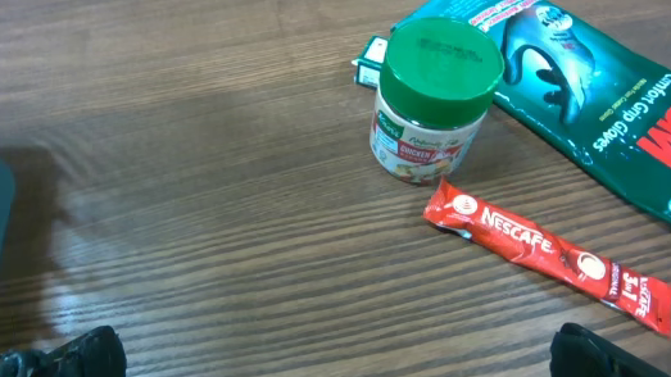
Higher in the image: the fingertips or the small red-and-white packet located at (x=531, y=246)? The small red-and-white packet located at (x=531, y=246)
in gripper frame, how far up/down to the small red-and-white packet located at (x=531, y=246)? Down by 6.5 cm
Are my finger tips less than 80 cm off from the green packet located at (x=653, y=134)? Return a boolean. True
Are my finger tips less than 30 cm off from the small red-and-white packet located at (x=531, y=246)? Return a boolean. True
